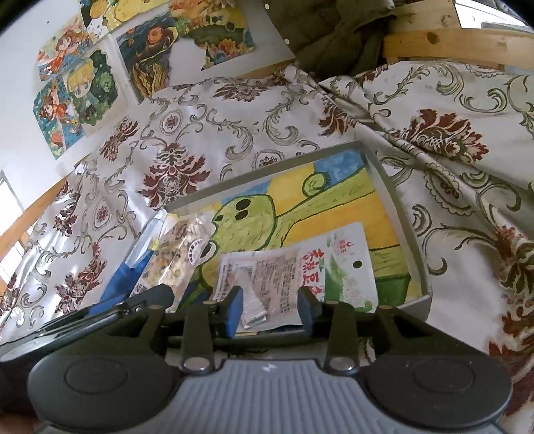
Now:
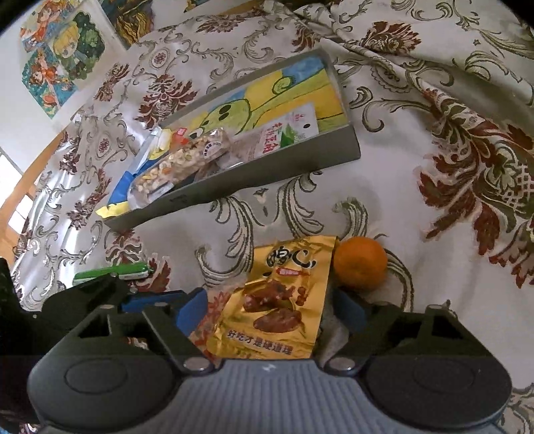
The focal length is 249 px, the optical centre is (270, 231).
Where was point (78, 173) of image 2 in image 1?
[73, 237]
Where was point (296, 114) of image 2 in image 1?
[340, 240]
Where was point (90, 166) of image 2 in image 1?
[85, 233]
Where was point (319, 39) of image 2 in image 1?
[354, 125]
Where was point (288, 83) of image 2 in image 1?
[322, 183]
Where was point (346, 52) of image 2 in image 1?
[389, 147]
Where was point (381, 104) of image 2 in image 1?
[444, 235]
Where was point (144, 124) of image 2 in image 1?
[148, 199]
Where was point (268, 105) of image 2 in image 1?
[298, 211]
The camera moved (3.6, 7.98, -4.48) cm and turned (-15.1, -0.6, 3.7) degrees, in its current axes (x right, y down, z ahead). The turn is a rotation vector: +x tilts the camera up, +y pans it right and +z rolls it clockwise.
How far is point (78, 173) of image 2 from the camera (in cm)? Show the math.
Same point in image 1: (73, 237)
Lens distortion: too large to triangulate
Estimated depth ≈ 52.0 cm
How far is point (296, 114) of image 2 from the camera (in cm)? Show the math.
Same point in image 1: (340, 240)
Lens distortion: too large to triangulate
Estimated depth ≈ 26.1 cm
